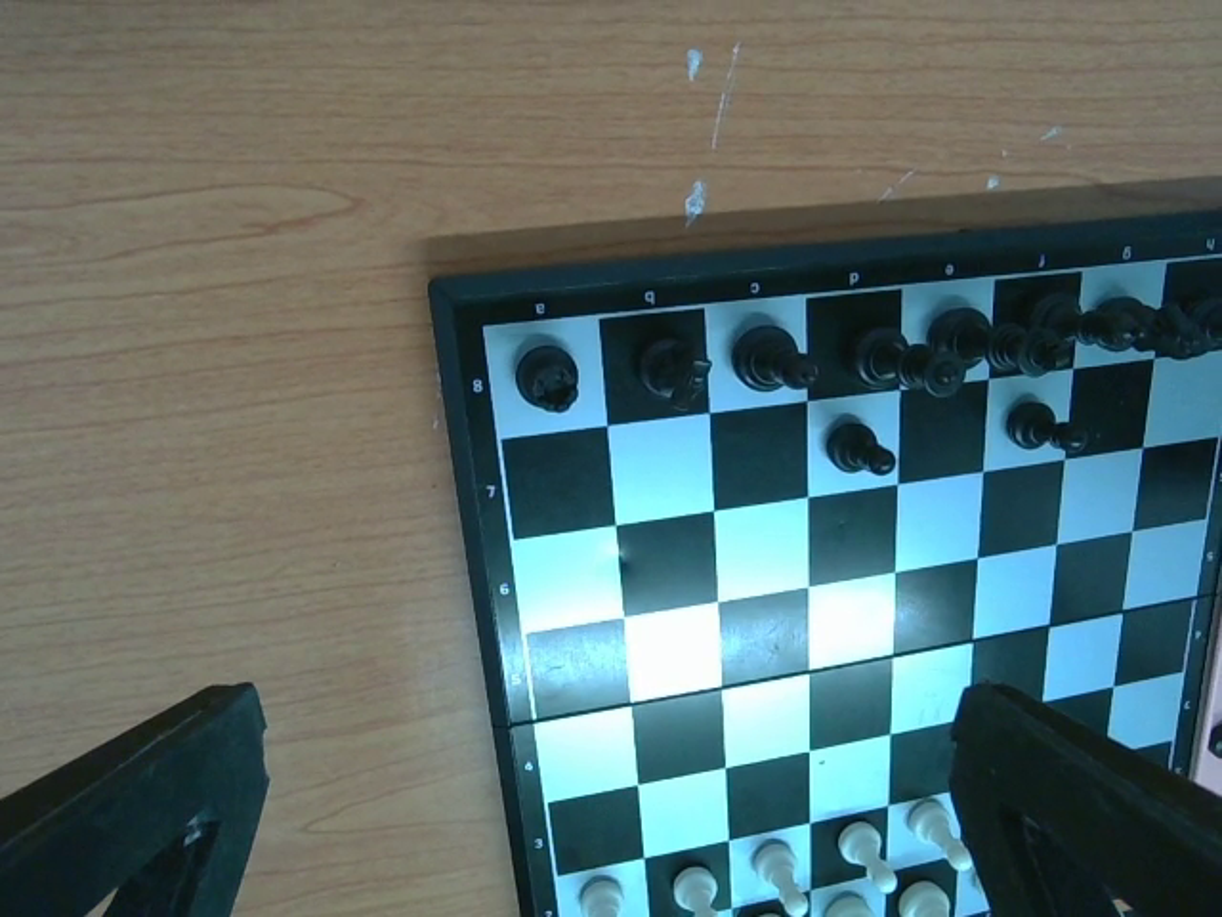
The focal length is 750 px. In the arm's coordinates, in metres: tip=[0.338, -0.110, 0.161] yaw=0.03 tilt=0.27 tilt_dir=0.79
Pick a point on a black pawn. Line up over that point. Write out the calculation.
Black pawn: at (766, 358)
Where the gripper would land: (519, 471)
Gap right in the image ≈ 0.069 m
Gap up in the image ≈ 0.033 m
Image right, in the arm's axes = (cos(yaw), sin(yaw)) = (cos(0.03), sin(0.03)) = (1.000, 0.030)
Image up, in the arm's axes = (-sin(yaw), cos(yaw)) = (-0.030, 1.000)
Move = gap right × image right + gap up × image up = 0.069 × (1.000, 0.030) + 0.033 × (-0.030, 1.000) = (0.068, 0.035) m
Goal = tip + move = (0.338, -0.110) + (0.068, 0.035) = (0.406, -0.075) m
Length of the move = √(0.068² + 0.035²) = 0.076 m
Lined up before the move (within 0.02 m)? 0.076 ≥ 0.02, so no
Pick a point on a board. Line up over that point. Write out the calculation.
Board: at (736, 631)
Where the gripper would land: (519, 471)
Gap right in the image ≈ 0.070 m
Gap up in the image ≈ -0.059 m
Image right, in the arm's axes = (cos(yaw), sin(yaw)) = (cos(0.03), sin(0.03)) = (1.000, 0.030)
Image up, in the arm's axes = (-sin(yaw), cos(yaw)) = (-0.030, 1.000)
Move = gap right × image right + gap up × image up = 0.070 × (1.000, 0.030) + (-0.059) × (-0.030, 1.000) = (0.072, -0.057) m
Goal = tip + move = (0.338, -0.110) + (0.072, -0.057) = (0.410, -0.167) m
Length of the move = √(0.072² + (-0.057)²) = 0.092 m
Lined up before the move (within 0.02 m)? 0.092 ≥ 0.02, so no
